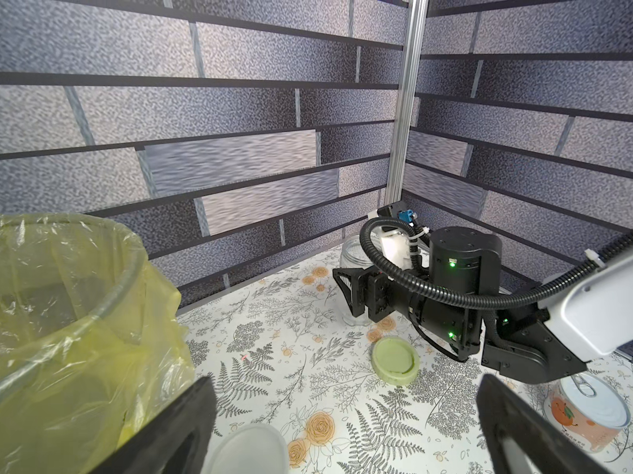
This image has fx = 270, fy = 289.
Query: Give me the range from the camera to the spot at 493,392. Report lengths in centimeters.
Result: About 8.0 centimeters.
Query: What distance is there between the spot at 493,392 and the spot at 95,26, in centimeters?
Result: About 54.9 centimeters.
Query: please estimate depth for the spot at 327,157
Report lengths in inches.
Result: About 26.9 inches.
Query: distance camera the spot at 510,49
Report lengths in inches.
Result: About 20.1 inches.
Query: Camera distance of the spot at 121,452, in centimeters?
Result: About 6.8 centimeters.
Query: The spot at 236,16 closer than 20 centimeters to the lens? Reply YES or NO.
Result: NO.
